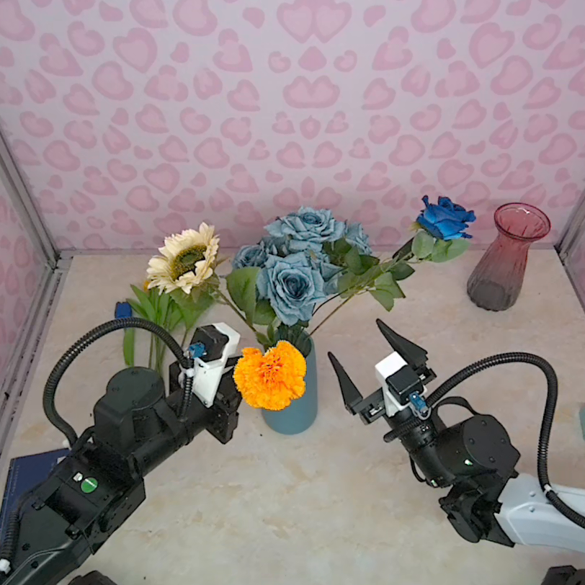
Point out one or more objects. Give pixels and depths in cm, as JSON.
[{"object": "red glass vase", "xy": [496, 282], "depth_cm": 107.0}]
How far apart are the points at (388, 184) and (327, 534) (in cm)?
69.3
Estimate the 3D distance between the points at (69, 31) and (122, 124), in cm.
17.9
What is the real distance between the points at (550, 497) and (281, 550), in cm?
42.6
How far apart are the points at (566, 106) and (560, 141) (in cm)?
8.1
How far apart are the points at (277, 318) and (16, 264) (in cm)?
70.6
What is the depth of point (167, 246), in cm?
66.0
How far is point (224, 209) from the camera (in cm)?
117.2
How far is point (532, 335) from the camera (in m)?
1.082
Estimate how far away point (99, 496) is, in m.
0.518
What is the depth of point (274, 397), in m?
0.571
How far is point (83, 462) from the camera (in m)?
0.547
